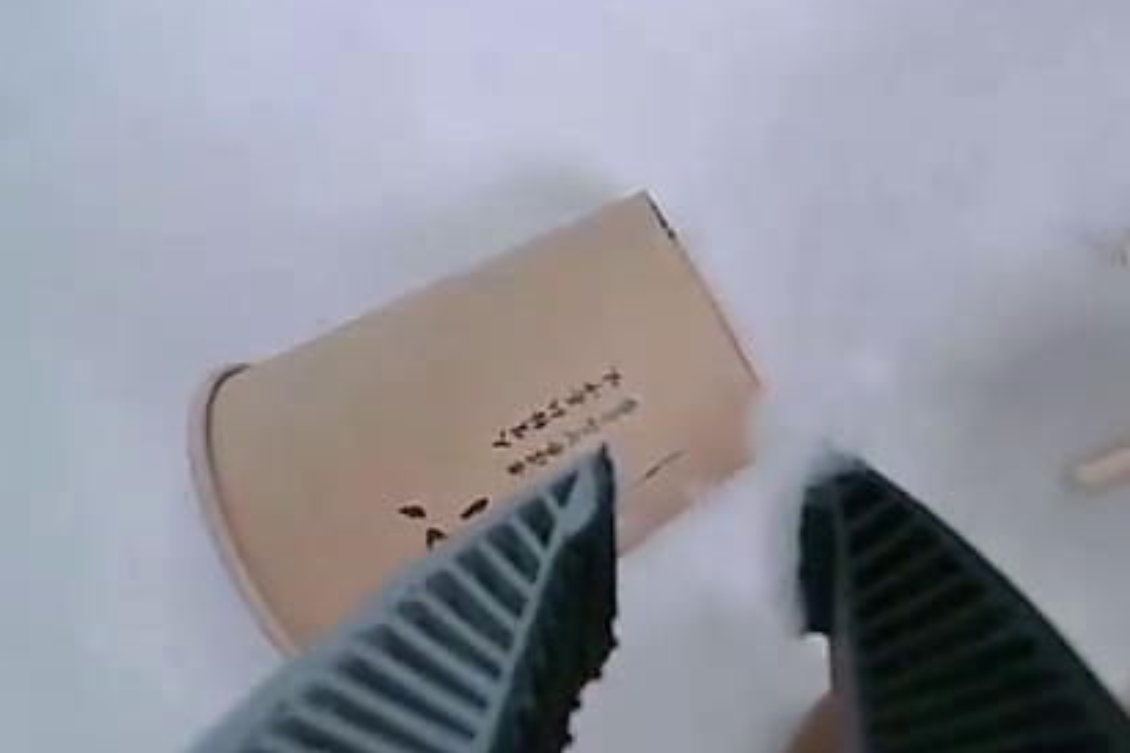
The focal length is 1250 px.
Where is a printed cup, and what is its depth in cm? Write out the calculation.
Pixel: (474, 421)
Endpoints: (221, 547), (732, 330)
Apparent size = √((732 - 221)² + (547 - 330)²) = 555 px
Physical size ≈ 8.4 cm
Distance from the camera = focal length × physical size / apparent size = 1250 × 8.4 / 555 = 18.9 cm
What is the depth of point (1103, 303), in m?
0.24
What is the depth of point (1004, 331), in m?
0.24
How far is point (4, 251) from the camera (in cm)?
25.9
